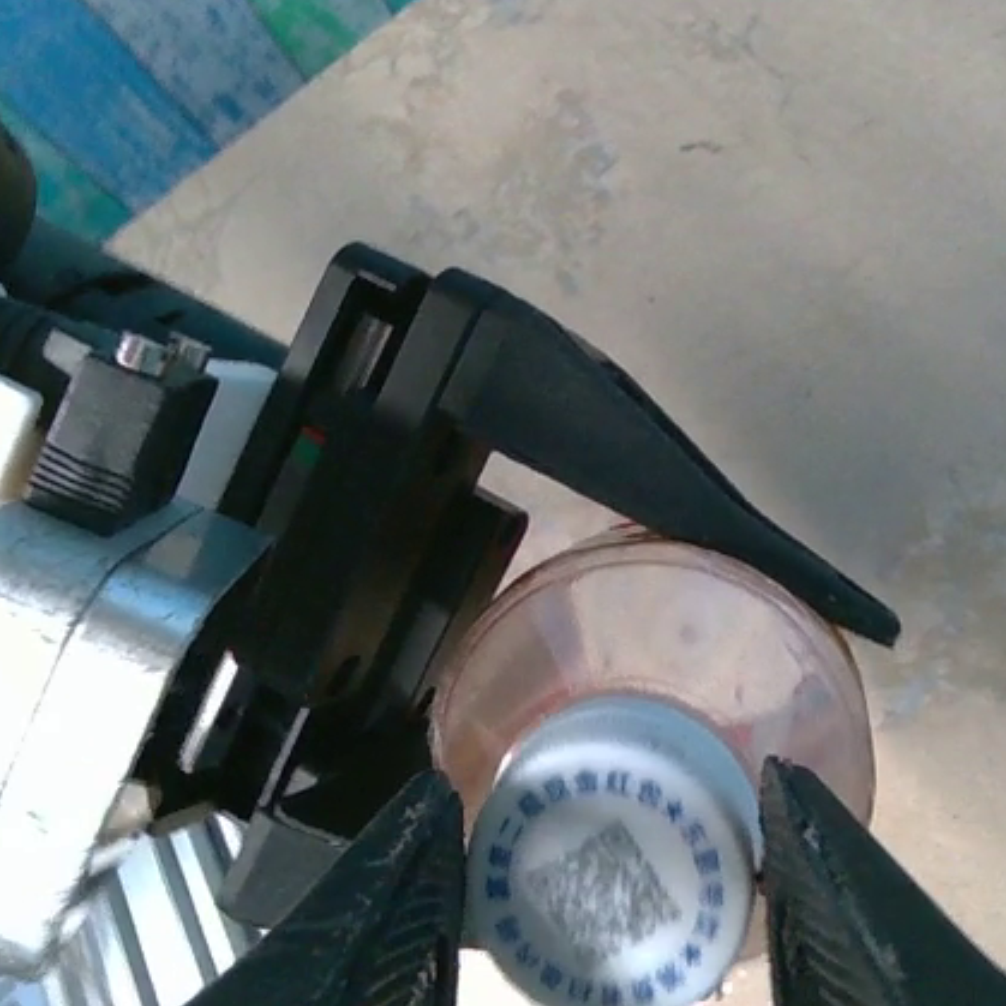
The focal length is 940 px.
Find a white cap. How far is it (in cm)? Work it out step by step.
Pixel: (615, 839)
Opposite edges: (547, 1005), (691, 717)
Span in the image = √((691 - 547)² + (1005 - 717)²) = 322 px
Actual span ≈ 3.2 cm
Distance from the camera = focal length × actual span / span in the image = 940 × 3.2 / 322 = 9.3 cm
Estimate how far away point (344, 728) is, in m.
0.17
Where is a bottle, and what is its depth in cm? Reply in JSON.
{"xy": [615, 704], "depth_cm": 10.0}
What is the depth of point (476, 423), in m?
0.14
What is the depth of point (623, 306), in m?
0.47
